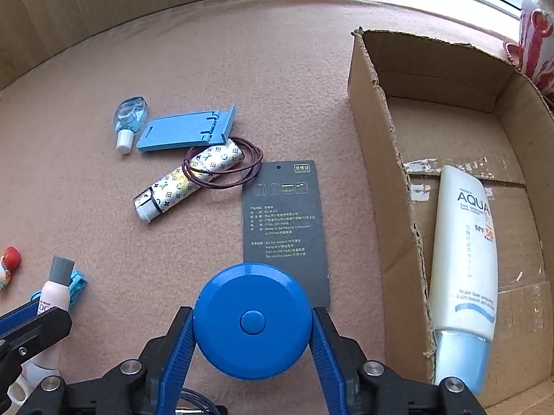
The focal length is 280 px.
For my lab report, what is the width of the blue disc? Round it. The width of the blue disc is 5 centimetres.
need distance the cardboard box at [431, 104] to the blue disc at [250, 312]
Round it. Straight-line distance, the cardboard box at [431, 104] to the blue disc at [250, 312]: 22 centimetres.
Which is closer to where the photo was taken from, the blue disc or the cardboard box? The nearer to the camera, of the blue disc and the cardboard box, is the blue disc.
